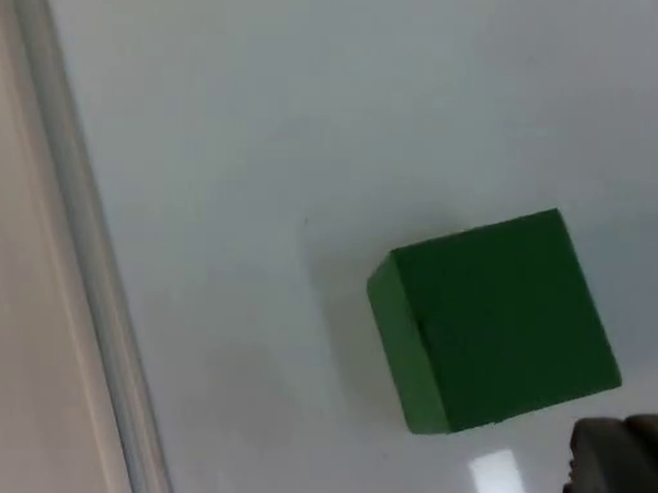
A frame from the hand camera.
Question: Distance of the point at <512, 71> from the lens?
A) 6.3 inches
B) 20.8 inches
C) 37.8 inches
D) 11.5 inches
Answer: D)

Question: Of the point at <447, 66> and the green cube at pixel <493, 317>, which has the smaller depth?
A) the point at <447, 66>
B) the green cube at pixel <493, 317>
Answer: B)

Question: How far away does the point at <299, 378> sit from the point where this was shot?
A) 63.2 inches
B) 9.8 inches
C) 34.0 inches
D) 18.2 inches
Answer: B)

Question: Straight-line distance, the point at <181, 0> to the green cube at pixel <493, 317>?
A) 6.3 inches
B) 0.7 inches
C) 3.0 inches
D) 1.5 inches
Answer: A)

